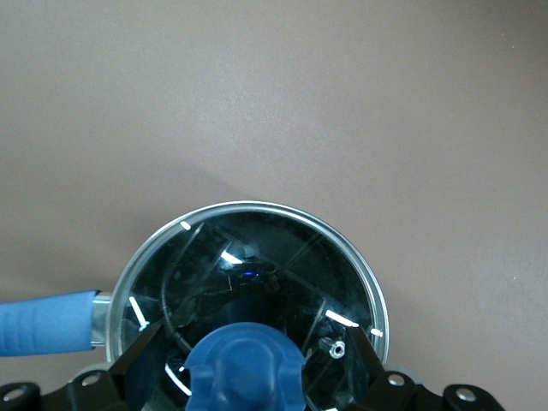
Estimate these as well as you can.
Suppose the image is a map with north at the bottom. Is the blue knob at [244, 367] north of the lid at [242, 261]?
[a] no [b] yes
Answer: b
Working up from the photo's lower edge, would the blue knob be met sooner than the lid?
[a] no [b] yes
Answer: b
